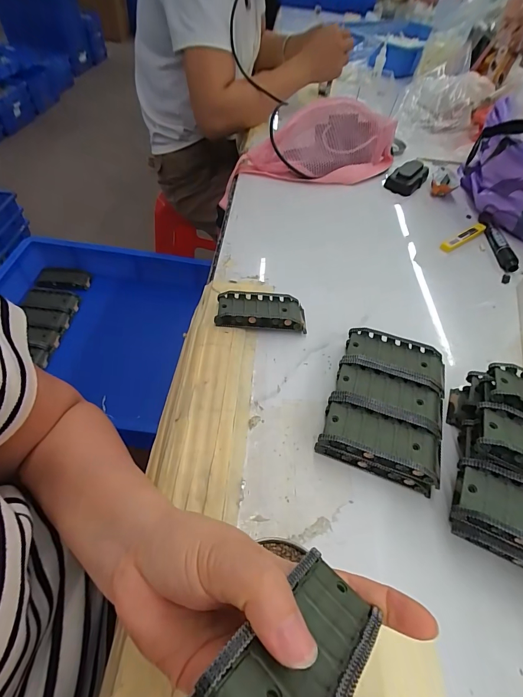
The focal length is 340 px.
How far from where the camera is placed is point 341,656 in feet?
0.469

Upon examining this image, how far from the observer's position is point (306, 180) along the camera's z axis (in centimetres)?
58.6

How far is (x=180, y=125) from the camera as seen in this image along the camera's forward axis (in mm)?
825

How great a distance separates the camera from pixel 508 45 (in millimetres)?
785

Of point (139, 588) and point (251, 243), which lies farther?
point (251, 243)

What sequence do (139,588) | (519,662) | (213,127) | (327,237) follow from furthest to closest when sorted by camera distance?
(213,127) → (327,237) → (519,662) → (139,588)

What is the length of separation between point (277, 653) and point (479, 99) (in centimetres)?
104.4

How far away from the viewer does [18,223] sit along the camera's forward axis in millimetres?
1499

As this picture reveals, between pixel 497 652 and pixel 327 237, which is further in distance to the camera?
pixel 327 237

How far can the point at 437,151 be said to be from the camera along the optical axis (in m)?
0.748

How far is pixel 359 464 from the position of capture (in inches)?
10.93

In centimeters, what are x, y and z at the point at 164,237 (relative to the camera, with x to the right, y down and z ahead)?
(-42.8, -48.7, 149.8)

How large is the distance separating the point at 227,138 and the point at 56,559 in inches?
32.55

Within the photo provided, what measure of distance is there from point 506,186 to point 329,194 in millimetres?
272

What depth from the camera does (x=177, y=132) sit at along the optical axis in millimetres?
839

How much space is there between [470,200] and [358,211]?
188mm

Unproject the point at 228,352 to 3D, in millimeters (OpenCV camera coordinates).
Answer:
(-34, 4, 343)

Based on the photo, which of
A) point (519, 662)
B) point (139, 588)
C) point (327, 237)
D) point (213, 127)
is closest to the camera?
point (139, 588)

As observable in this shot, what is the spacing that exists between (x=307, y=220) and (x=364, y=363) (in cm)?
42.8

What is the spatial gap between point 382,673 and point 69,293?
2.360 feet

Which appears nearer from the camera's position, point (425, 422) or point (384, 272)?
point (425, 422)

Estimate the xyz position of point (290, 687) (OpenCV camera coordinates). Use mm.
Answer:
(11, 124, 124)

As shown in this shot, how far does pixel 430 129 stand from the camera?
0.756 metres
